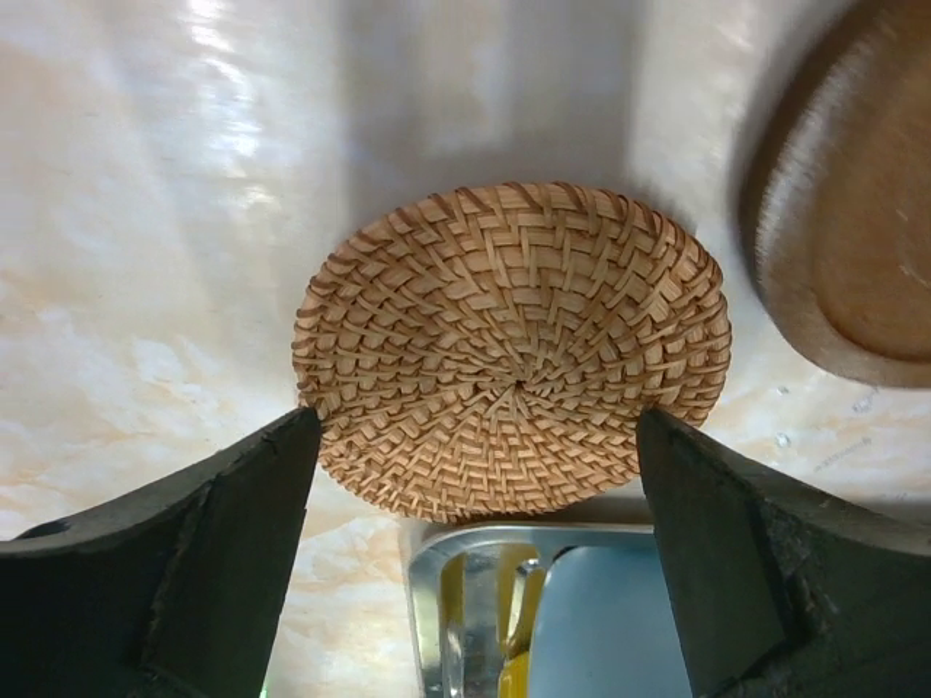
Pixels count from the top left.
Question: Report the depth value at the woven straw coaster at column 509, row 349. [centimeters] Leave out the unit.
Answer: 13.4

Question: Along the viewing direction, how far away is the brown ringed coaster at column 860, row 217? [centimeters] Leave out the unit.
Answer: 11.2

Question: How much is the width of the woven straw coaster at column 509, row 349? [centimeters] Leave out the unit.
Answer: 10.3

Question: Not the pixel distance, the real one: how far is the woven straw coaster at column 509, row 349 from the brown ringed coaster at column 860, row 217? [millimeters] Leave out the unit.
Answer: 77

